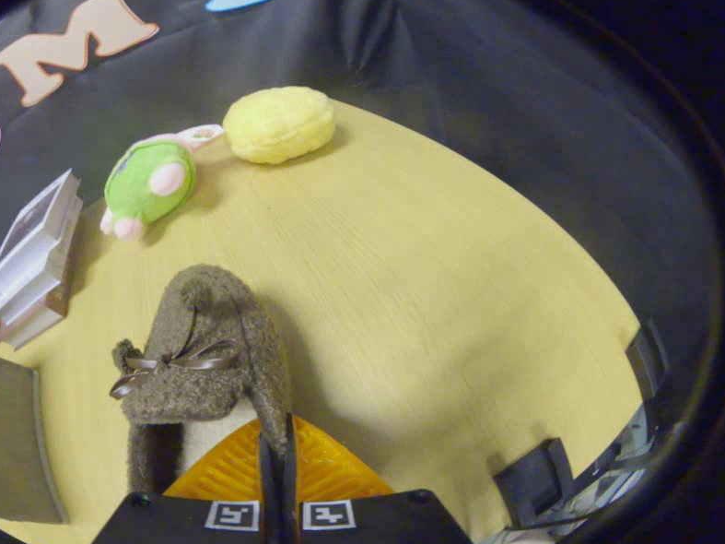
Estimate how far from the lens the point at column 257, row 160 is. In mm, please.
about 382 millimeters

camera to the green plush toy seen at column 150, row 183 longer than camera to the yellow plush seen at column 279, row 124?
nope

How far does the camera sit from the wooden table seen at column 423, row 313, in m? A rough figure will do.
about 0.26 meters

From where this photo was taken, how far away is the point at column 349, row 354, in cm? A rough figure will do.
about 23 centimeters

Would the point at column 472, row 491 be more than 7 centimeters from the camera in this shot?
yep

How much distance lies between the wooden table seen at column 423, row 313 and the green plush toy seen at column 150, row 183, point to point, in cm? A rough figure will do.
about 35 centimeters

